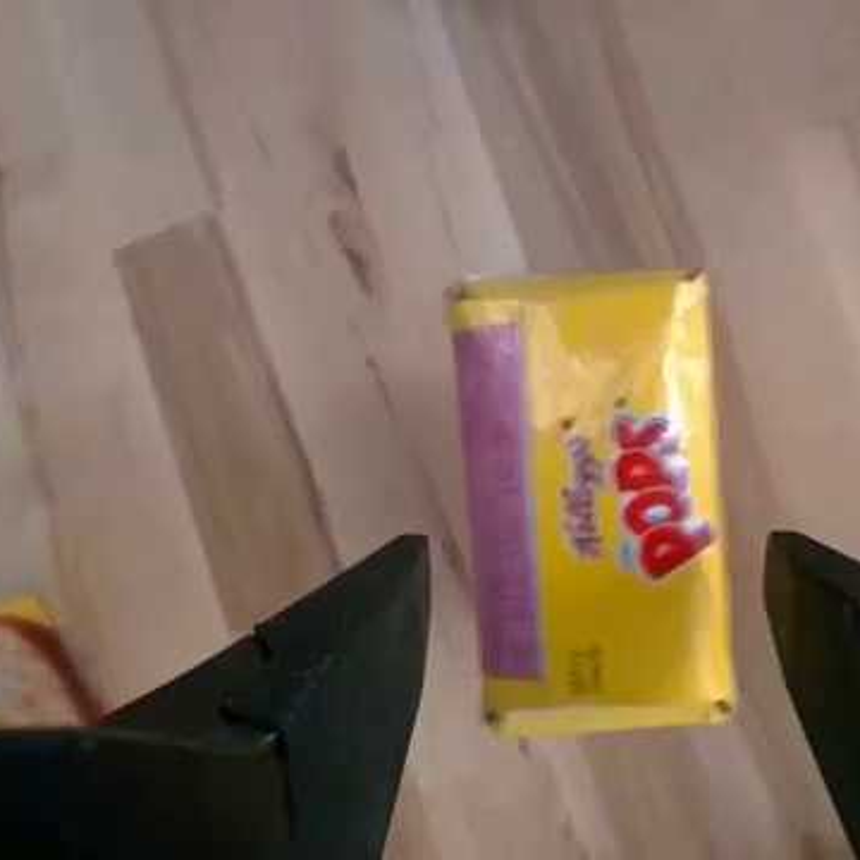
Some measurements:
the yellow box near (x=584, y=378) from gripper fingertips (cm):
3
